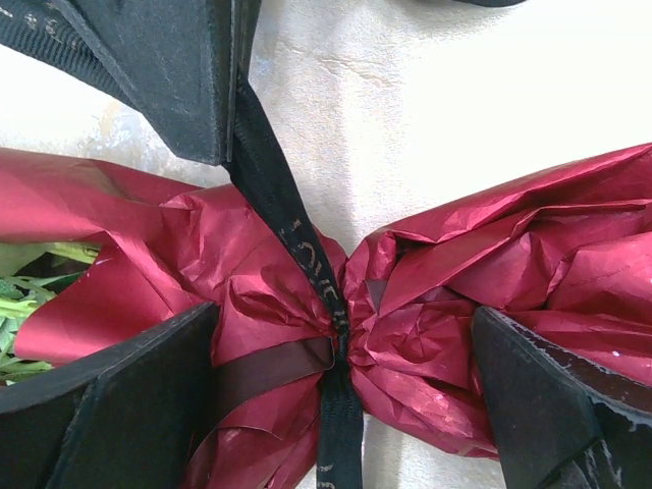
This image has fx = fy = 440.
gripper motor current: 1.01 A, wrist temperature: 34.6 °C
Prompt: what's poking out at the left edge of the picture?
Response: it's some green leaves and stems.

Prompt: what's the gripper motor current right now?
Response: the gripper motor current is 1.01 A.

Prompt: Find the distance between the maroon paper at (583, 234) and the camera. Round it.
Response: approx. 13 centimeters

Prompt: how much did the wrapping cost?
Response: can't tell from a photo.

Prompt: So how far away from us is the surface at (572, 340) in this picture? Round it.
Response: approx. 12 centimeters

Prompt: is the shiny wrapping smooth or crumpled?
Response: it's crumpled, with lots of creases and folds.

